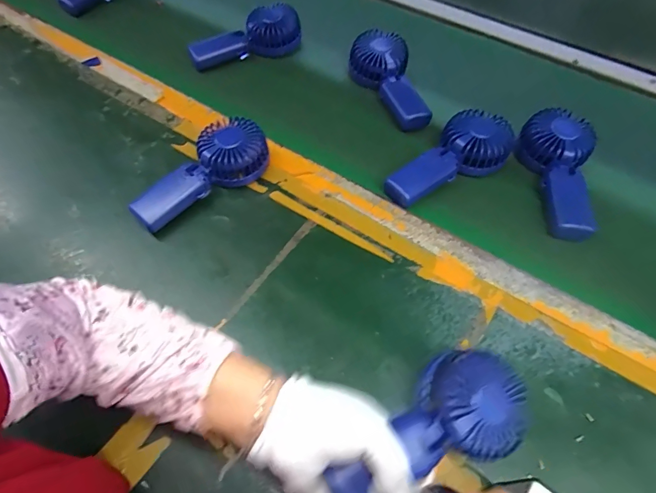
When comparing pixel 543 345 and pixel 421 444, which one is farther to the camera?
pixel 543 345

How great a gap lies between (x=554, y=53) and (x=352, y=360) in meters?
0.589

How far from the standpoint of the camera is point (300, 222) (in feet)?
1.552

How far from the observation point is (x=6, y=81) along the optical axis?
565mm

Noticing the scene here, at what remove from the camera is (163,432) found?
34.7cm

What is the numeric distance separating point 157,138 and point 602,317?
56.7 centimetres

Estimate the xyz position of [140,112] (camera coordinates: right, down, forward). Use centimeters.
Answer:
(-26.7, -19.0, 55.6)

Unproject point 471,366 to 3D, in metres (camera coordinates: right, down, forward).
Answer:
(0.116, 0.097, 0.326)

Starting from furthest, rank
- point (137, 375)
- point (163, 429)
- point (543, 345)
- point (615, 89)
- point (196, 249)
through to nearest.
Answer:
point (615, 89) → point (196, 249) → point (543, 345) → point (163, 429) → point (137, 375)

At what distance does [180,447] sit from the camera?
0.343m

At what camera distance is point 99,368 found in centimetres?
29.2

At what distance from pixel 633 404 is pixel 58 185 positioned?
676 mm

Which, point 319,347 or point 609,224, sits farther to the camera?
point 609,224

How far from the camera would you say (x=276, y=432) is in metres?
0.279

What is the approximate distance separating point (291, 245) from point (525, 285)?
26.0 centimetres

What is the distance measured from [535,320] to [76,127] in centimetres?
62.3

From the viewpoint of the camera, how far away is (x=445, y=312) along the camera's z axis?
417 millimetres

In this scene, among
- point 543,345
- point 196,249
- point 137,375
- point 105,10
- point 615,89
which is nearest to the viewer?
point 137,375

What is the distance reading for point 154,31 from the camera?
0.698 m

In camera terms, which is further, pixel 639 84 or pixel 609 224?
pixel 639 84

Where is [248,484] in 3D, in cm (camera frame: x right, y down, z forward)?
(-6.8, 20.1, 32.9)

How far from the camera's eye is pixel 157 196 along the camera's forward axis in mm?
450

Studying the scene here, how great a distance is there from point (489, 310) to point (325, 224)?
201 millimetres
